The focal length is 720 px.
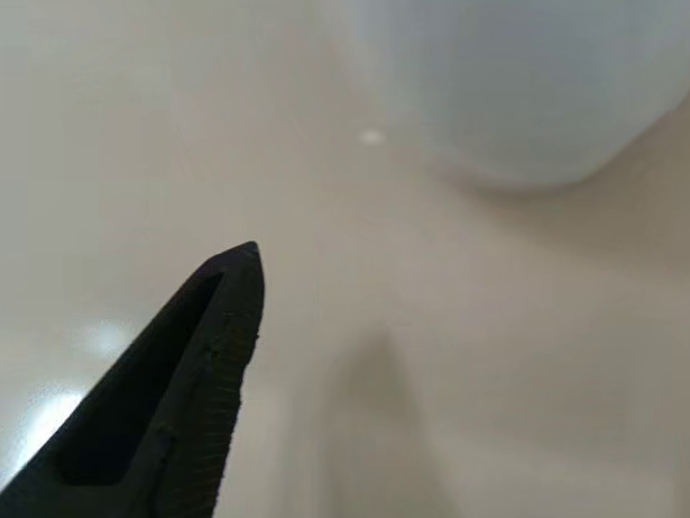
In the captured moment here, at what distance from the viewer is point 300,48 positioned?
0.676ft

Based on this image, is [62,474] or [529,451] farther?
[529,451]

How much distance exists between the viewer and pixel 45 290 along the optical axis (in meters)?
0.187

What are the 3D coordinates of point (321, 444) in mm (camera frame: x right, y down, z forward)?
(-5, 40, 159)

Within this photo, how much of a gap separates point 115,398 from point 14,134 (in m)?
0.142

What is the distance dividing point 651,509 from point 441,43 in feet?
0.329

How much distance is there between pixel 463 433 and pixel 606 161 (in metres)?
0.075

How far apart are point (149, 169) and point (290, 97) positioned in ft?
0.132

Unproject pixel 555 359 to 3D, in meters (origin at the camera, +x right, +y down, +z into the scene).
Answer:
(0.047, 0.022, 0.157)

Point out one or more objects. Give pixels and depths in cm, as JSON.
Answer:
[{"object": "cup", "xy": [530, 19], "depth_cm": 12.1}]

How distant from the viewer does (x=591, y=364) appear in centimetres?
15.5

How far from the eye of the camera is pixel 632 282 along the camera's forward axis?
6.33 inches

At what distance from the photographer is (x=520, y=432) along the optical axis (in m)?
0.152

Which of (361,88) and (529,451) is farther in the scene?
(361,88)

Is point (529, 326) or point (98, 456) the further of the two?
point (529, 326)

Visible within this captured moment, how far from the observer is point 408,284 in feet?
0.561

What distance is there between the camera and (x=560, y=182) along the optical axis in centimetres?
17.4

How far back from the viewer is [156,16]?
21.9cm
